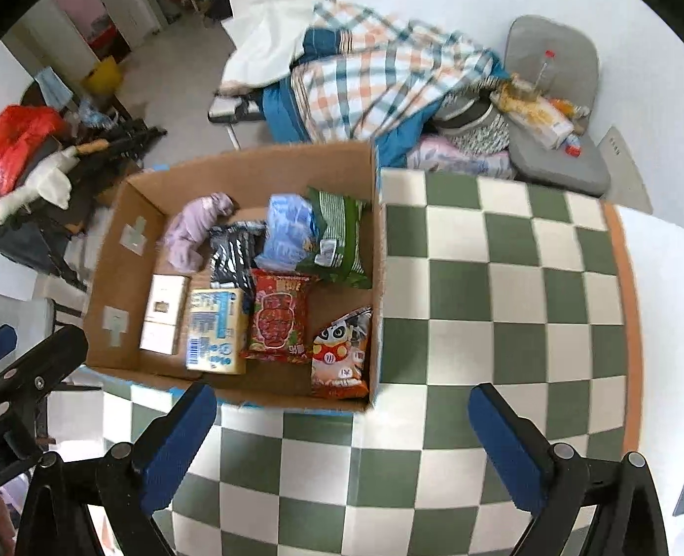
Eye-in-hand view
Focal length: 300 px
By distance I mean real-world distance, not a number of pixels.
[request] Judging from the image, how far is the spot at (293, 67) from the spot at (389, 517)?
[reply] 1110 millimeters
[request] Judging from the image, how far is the spot at (450, 86) from the spot at (498, 216)?
[reply] 570 millimeters
[request] Judging from the image, how far is the spot at (235, 488) from the spot at (498, 448)?
[reply] 353 millimeters
[request] Guess how far the spot at (450, 86) is from the lens.
[reply] 703 millimeters
[request] Between the spot at (498, 448) and the spot at (389, 517), how much farther out is the latter?
[reply] 191 millimeters
[request] Looking at this photo, what's the depth of the spot at (530, 188)?
[reply] 391 millimeters
[request] How much distance separates the camera from the spot at (293, 67)?
[reply] 796 millimeters
